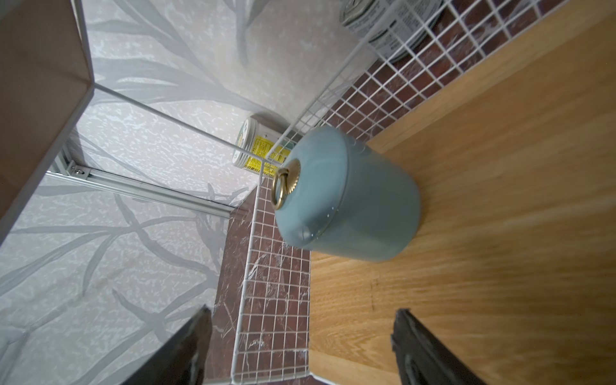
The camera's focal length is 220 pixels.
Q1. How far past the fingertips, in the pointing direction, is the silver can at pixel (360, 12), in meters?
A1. Roughly 0.18 m

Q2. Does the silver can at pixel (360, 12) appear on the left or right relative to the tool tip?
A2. Right

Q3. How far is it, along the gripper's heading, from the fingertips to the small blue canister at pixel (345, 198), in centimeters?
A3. Roughly 4 cm

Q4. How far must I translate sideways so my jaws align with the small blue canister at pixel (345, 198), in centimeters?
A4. Right: 2 cm

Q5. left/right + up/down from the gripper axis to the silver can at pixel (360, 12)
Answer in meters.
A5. Right: 0.05 m, then up: 0.14 m

